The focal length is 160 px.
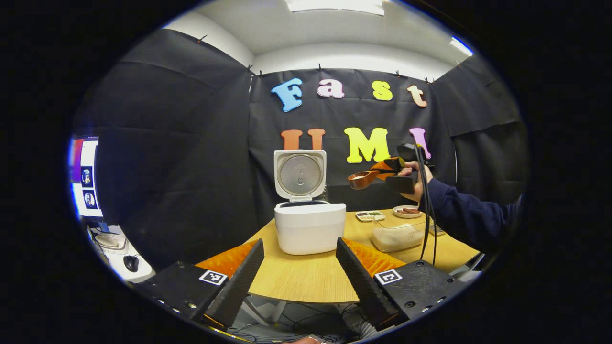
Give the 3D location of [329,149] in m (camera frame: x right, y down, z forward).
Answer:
(0.173, -0.196, 1.076)

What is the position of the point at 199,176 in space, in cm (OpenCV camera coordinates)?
(-59.2, 1.5, 70.9)

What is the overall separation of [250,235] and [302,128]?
1007 mm

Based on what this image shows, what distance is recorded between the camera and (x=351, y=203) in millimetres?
1039

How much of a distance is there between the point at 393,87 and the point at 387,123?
1.448ft

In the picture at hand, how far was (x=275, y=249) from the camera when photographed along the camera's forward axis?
1.613ft

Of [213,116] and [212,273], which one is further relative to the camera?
[213,116]

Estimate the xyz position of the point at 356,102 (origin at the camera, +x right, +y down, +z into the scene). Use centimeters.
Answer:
(40.8, -63.5, 103.6)

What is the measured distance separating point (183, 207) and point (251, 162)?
629mm

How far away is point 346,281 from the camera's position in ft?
0.931

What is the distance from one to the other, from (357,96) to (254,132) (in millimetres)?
884

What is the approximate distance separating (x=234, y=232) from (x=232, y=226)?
6.4cm

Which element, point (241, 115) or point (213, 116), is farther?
point (241, 115)

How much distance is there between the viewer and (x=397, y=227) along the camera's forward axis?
49.7 cm

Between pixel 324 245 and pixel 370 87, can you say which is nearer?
pixel 324 245

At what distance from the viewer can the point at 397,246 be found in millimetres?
383

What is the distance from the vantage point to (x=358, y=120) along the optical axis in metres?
1.044

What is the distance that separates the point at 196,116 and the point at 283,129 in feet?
2.111

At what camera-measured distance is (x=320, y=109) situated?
108.2 centimetres

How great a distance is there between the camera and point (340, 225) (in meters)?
0.446

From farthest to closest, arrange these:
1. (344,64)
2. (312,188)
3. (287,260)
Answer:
(344,64) → (312,188) → (287,260)

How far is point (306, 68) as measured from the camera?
3.602 feet

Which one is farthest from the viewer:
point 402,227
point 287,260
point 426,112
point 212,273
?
point 426,112
